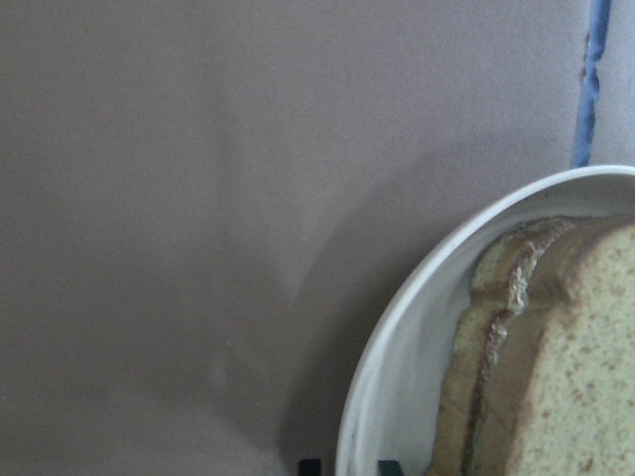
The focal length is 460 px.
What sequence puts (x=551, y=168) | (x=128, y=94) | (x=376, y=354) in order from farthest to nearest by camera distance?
(x=551, y=168)
(x=376, y=354)
(x=128, y=94)

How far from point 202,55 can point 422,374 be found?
128 millimetres

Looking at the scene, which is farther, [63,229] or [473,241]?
[473,241]

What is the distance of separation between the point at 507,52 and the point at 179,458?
18.5cm

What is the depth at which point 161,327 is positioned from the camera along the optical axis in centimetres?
14.5

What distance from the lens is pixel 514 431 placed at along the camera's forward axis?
0.134 meters

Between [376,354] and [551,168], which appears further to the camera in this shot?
[551,168]

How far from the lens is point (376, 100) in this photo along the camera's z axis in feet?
0.513

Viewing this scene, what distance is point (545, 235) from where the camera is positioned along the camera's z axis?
0.152 m

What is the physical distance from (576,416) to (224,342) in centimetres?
11.0

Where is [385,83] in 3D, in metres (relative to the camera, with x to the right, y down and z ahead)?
(0.023, -0.053, 0.156)

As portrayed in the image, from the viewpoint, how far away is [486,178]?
17.6 centimetres

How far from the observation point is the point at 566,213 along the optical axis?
173mm

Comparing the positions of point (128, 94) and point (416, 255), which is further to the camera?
point (416, 255)

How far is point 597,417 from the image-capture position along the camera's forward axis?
13.6 centimetres

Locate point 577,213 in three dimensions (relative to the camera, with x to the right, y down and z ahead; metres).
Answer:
(0.098, -0.010, 0.174)

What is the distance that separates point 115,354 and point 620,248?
6.03 inches

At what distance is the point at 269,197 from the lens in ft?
0.490

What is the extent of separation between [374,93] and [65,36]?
9.3cm

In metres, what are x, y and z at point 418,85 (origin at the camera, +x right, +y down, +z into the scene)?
(0.035, -0.054, 0.160)

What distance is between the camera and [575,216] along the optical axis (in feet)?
0.561

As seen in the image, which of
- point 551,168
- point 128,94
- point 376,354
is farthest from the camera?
point 551,168
